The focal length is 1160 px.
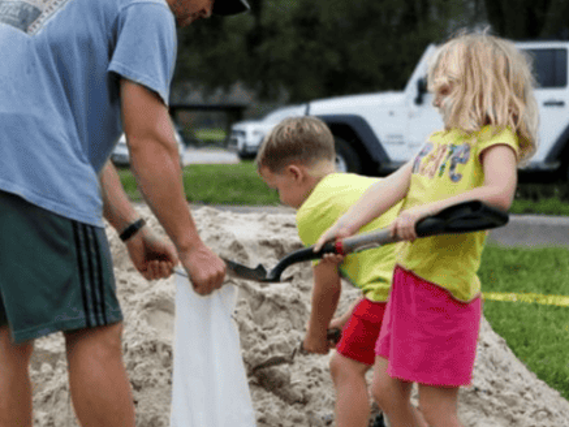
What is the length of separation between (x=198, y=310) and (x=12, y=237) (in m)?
0.57

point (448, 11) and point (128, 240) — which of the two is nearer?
point (128, 240)

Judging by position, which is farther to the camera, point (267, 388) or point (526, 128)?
point (267, 388)

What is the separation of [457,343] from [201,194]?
11.6 meters

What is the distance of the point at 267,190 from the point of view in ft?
50.2

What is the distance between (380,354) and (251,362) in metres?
0.89

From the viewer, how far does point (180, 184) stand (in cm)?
293

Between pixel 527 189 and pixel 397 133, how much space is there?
6.27 ft

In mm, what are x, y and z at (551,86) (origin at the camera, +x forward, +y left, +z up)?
(14057, -3200, 1524)

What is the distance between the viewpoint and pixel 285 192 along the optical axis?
12.2ft

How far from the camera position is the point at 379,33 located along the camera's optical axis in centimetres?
4280

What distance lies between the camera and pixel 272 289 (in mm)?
4555

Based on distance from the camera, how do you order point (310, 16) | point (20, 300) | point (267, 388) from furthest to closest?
point (310, 16)
point (267, 388)
point (20, 300)

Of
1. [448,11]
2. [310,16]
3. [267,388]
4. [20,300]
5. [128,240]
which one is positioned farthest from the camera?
[448,11]

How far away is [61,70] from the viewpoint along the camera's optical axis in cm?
286

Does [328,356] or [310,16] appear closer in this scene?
[328,356]

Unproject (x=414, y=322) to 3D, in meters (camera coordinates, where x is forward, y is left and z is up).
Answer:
(3.12, -0.35, -0.29)

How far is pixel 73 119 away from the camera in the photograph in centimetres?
288

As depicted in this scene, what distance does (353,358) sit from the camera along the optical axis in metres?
3.55

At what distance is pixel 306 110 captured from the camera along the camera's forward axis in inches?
576

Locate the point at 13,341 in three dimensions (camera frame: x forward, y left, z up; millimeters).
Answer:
(2797, 662, -314)

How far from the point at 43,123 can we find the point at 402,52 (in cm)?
4034

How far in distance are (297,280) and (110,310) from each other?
206 cm
